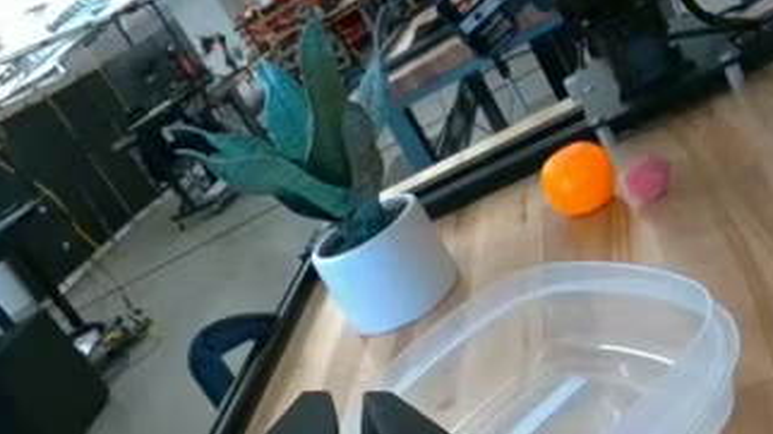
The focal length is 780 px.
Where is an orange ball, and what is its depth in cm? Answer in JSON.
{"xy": [579, 169], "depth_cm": 56.3}
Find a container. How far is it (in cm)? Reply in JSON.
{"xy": [567, 372], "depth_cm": 41.5}
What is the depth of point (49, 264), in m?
4.685
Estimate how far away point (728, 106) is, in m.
0.592
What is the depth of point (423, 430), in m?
0.092
